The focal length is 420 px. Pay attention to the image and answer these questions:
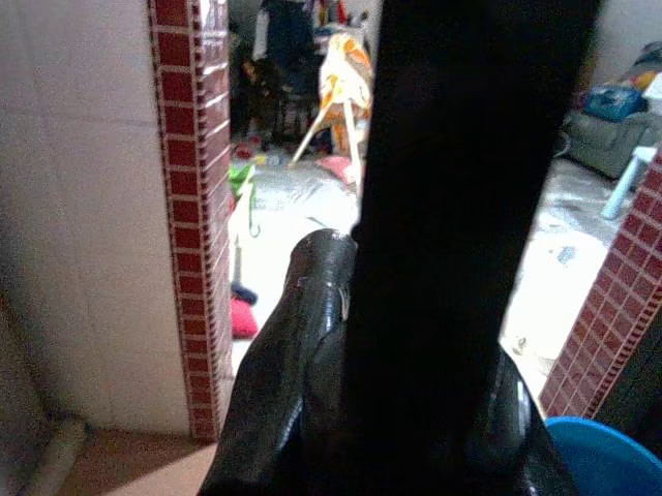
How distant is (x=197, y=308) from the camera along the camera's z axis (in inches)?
31.41

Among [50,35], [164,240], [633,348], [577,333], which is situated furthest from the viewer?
[577,333]

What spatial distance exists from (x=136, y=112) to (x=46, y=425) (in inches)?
26.29

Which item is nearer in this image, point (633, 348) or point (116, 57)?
point (116, 57)

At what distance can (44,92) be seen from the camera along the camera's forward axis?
62.9cm

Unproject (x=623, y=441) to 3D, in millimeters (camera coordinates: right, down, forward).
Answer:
(557, 371, 796)

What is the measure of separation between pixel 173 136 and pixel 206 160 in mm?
59

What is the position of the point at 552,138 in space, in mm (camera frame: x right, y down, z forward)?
(28, -14, 53)

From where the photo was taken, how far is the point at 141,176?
0.680 meters

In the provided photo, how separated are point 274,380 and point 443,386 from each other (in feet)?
0.084

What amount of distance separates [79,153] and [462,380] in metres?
0.759

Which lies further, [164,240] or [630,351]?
[630,351]

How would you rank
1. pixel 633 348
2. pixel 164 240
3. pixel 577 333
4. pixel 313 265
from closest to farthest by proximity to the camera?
pixel 313 265 < pixel 164 240 < pixel 633 348 < pixel 577 333

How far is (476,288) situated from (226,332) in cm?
93.8

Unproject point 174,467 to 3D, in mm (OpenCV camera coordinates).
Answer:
(-342, 483, 920)

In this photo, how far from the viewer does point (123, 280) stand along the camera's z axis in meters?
0.781

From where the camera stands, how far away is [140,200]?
27.63 inches

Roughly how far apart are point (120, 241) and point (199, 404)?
408 mm

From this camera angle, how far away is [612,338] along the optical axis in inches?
35.84

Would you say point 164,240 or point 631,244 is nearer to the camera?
point 164,240

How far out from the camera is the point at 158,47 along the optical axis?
584 millimetres

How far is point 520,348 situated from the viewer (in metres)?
1.325

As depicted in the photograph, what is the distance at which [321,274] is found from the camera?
0.081 metres
